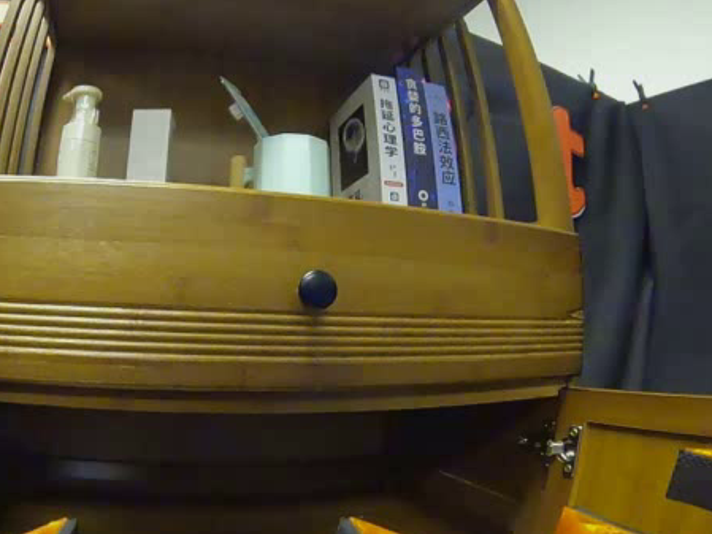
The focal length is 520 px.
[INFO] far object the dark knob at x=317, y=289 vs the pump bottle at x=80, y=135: The pump bottle
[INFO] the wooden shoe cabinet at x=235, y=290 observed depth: 29.8 centimeters
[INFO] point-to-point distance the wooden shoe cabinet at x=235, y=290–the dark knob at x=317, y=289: 5.1 centimeters
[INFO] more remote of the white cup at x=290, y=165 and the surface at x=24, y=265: The white cup at x=290, y=165
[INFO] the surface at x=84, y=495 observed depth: 50.0 centimeters
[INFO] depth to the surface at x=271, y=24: 64.5 centimeters
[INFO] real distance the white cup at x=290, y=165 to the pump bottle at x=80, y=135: 24.8 centimeters
